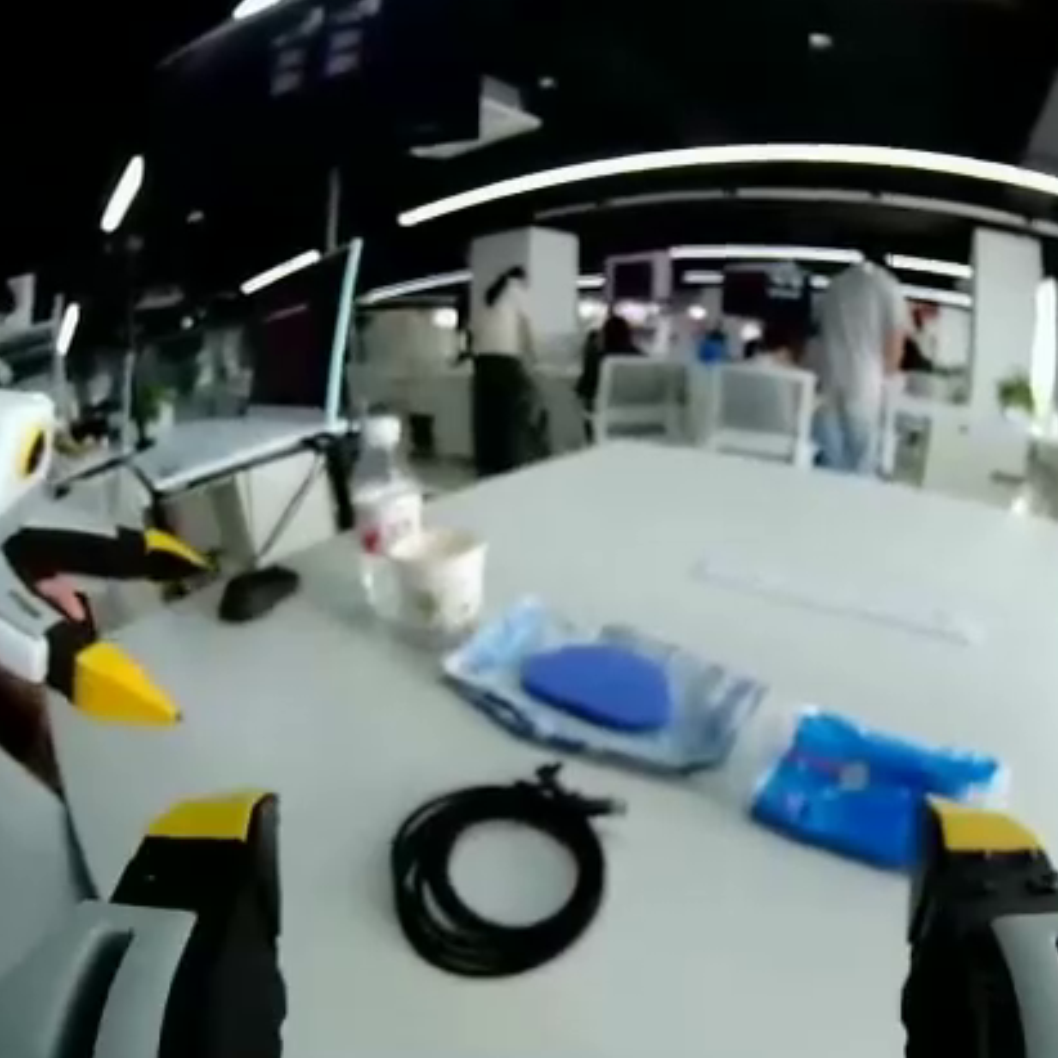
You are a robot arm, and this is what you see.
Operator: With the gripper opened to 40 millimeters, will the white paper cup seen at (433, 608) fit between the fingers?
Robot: no
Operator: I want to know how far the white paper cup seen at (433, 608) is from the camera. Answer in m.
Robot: 0.412
